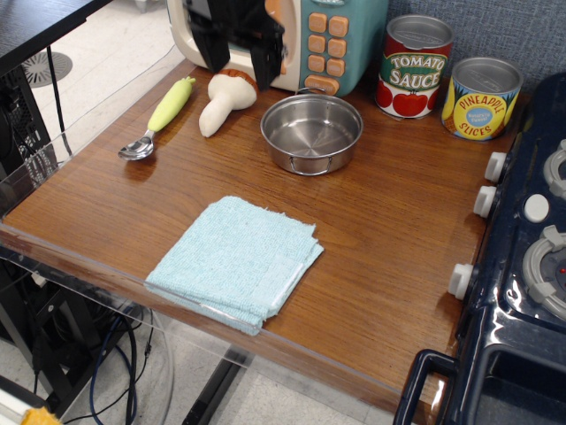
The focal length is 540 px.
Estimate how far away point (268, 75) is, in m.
0.467
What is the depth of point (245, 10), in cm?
44.2
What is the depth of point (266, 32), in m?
0.436
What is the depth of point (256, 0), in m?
0.449
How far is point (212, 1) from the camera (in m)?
0.433
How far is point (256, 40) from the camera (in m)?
0.460
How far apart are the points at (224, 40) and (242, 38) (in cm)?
2.1
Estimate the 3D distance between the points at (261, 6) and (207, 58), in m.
0.074
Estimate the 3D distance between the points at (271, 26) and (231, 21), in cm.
3.3
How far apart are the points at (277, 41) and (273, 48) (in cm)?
1.2
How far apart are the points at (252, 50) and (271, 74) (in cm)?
3.3
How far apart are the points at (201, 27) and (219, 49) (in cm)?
3.3
